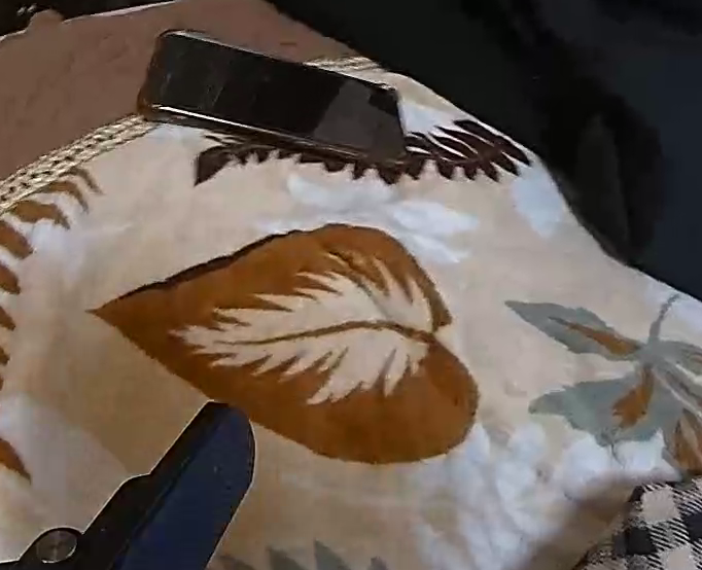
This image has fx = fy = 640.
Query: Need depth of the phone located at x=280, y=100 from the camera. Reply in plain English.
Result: The z-distance from the camera to the phone located at x=280, y=100 is 365 millimetres.
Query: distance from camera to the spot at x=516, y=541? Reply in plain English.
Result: The spot at x=516, y=541 is at a depth of 232 millimetres.
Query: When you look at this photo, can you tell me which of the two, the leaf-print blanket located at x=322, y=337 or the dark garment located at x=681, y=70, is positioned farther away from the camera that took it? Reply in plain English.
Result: Comparing how far the leaf-print blanket located at x=322, y=337 and the dark garment located at x=681, y=70 are from the camera, the farther is the dark garment.
